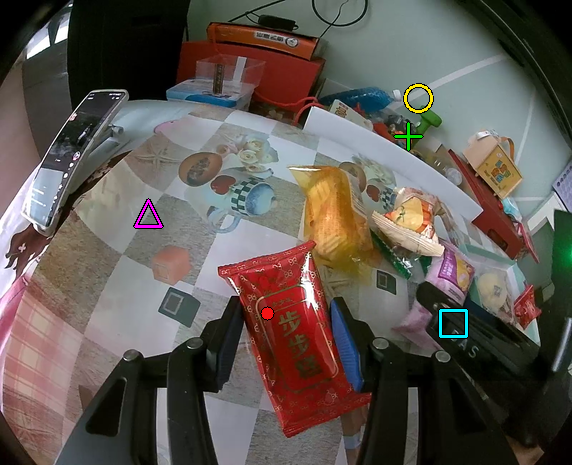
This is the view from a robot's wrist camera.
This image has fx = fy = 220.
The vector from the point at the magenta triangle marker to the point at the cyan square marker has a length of 227 mm.
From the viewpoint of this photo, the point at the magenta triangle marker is 153 mm away.
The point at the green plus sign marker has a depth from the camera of 455 mm.
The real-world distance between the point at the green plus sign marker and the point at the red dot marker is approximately 574 mm.
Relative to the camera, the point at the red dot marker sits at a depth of 113 mm.
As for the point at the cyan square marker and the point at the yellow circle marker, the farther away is the point at the yellow circle marker.
